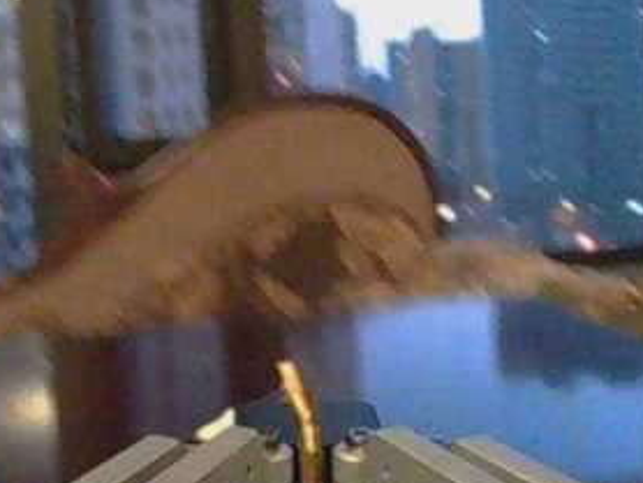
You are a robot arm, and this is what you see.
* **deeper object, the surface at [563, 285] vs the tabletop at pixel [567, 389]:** surface at [563, 285]
